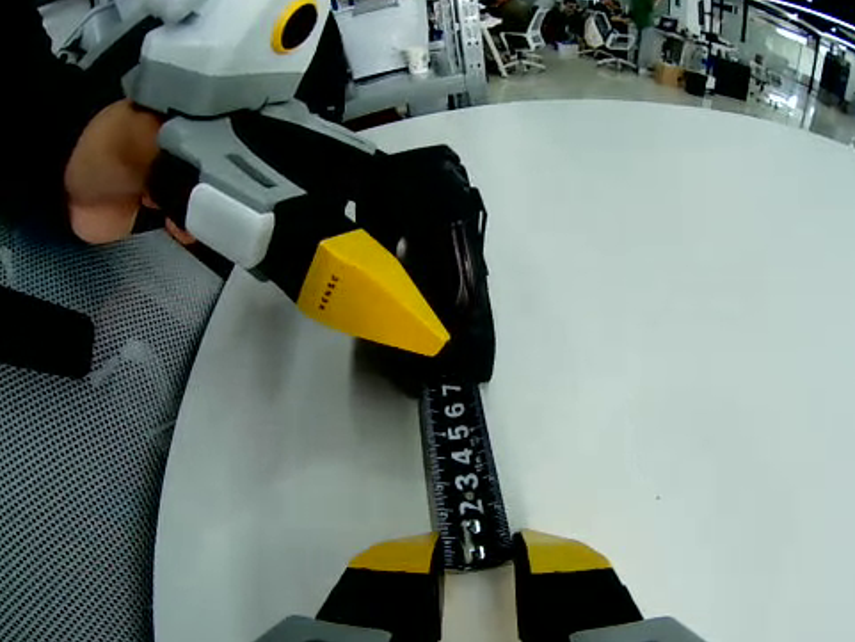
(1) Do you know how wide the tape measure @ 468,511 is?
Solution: about 2.2 cm
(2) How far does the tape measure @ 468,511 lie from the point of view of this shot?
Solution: about 11.6 cm
